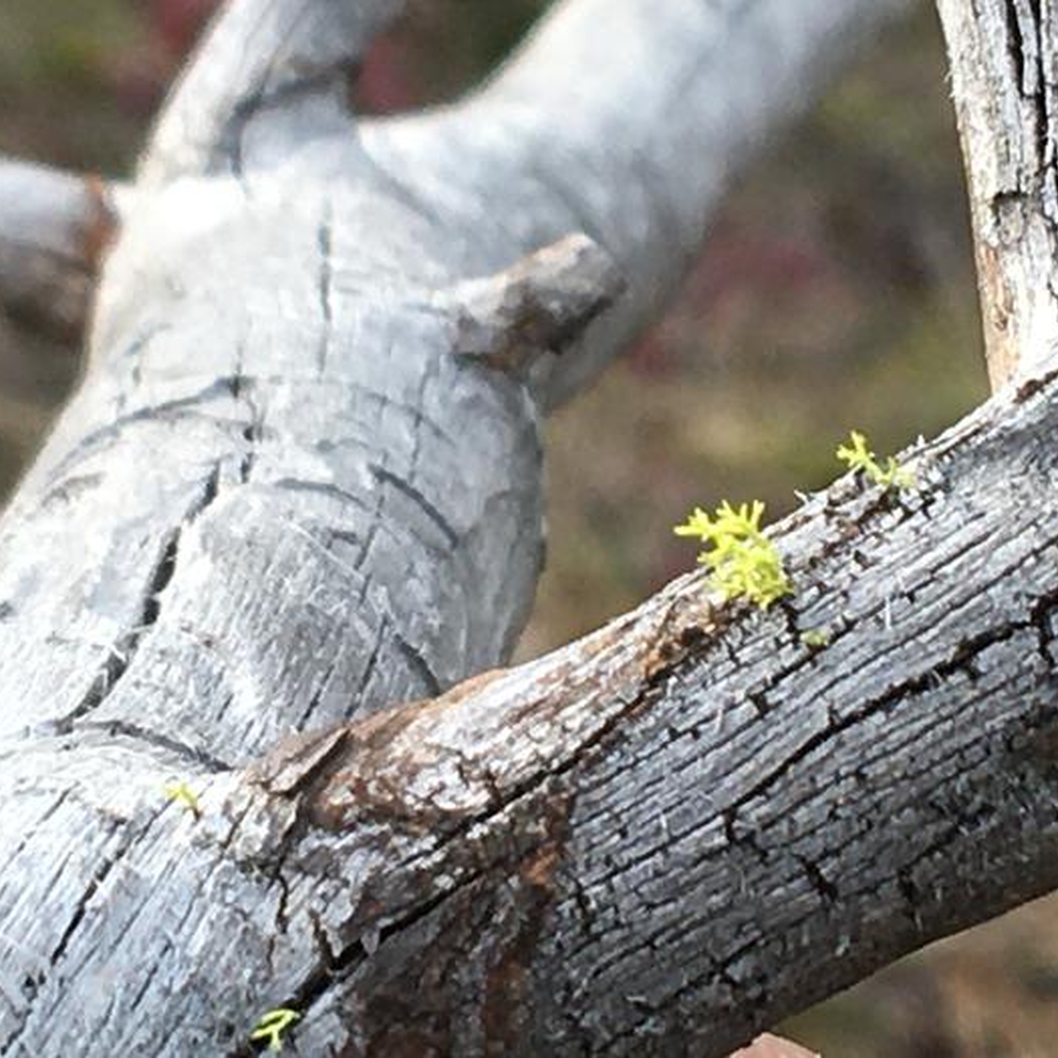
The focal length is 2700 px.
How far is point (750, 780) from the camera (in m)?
0.231
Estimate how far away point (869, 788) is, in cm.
23.0
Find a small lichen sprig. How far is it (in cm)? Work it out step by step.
Location: (738, 553)
Endpoints: (702, 508), (776, 599)
Size in pixels = sqrt((776 - 702)^2 + (599 - 508)^2) = 117 px
True size: about 1.0 cm
Depth = focal length * true size / size in pixels = 2700 * 1.0 / 117 = 23.1 cm
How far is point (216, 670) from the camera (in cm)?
27.1
